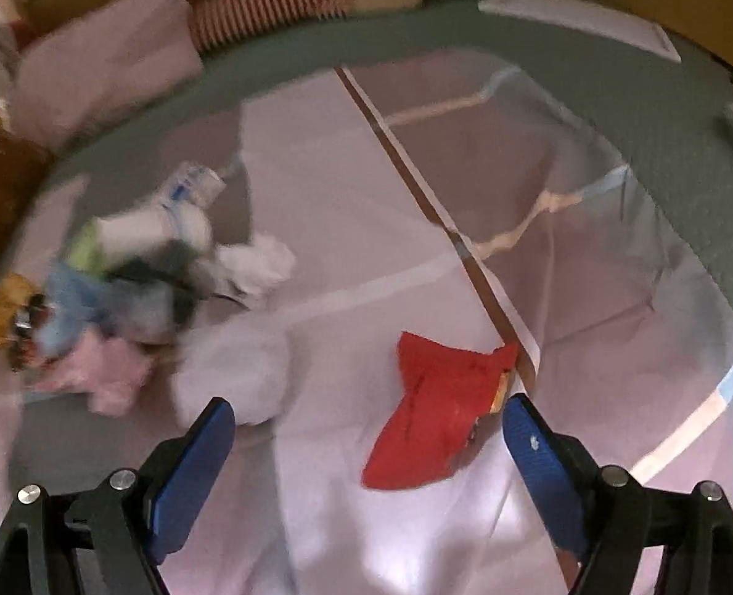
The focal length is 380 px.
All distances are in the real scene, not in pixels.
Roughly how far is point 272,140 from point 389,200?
18.4 centimetres

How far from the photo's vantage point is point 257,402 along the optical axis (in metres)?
0.191

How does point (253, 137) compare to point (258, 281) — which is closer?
point (258, 281)

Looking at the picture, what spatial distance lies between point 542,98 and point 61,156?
2.863 feet

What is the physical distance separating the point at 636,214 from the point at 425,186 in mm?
188

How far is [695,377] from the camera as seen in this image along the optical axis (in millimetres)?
177

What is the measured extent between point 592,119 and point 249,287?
416mm

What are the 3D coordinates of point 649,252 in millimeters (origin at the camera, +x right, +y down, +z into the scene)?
(222, -36, 237)

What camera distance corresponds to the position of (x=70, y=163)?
526 mm

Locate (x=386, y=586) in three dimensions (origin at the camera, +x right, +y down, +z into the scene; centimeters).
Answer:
(1.0, 14.5, 15.1)

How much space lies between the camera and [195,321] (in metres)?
0.196

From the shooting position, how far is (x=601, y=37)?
55.9 cm

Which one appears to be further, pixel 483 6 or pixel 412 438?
pixel 483 6

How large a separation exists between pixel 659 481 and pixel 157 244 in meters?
0.359

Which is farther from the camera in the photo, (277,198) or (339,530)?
(277,198)

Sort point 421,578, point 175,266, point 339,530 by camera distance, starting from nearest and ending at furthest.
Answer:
point 421,578 → point 339,530 → point 175,266

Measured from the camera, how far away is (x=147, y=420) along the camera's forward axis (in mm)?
223

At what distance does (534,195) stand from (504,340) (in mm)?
141

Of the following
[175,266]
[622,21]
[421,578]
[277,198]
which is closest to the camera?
[421,578]

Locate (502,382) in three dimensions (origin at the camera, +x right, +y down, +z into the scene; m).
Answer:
(0.065, 0.041, 0.171)

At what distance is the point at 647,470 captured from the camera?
158mm

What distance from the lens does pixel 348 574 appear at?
157mm

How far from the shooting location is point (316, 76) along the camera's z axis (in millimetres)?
496
